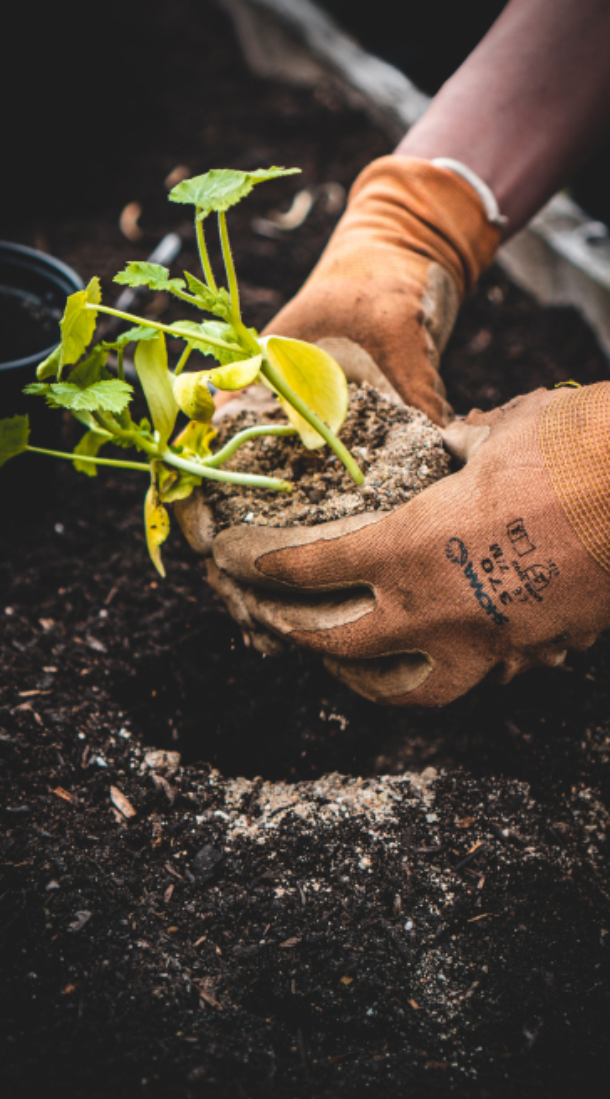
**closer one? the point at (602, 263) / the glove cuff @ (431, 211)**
The glove cuff @ (431, 211).

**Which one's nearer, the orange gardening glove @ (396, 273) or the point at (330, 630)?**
The point at (330, 630).

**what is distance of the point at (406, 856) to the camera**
381 mm.

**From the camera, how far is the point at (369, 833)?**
389 mm.

